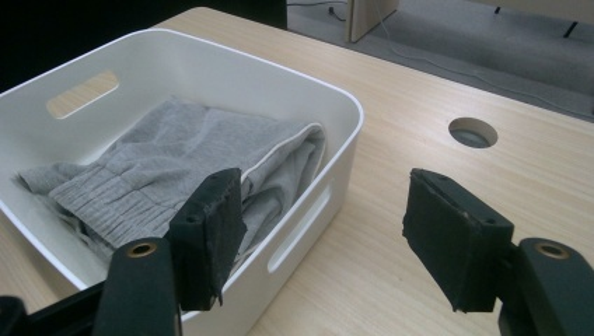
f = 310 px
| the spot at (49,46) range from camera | 79.6 cm |
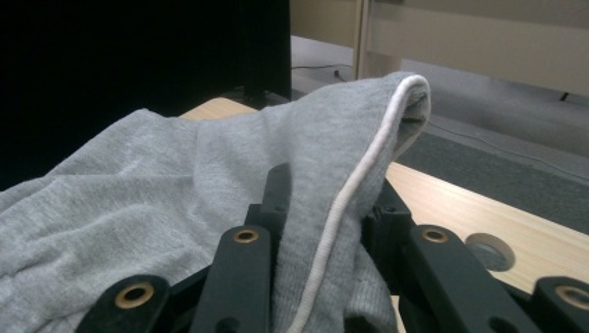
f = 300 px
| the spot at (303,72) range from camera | 226.4 cm |
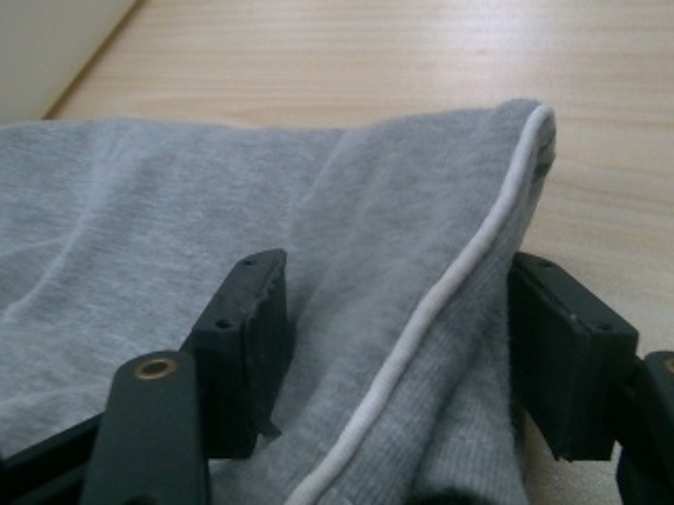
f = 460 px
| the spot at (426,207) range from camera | 9.4 cm |
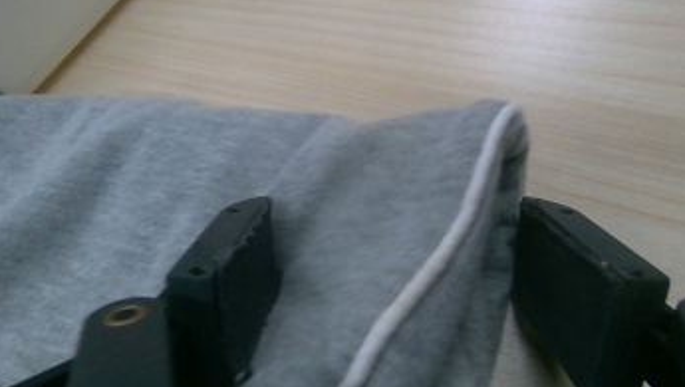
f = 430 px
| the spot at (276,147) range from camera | 13.1 cm |
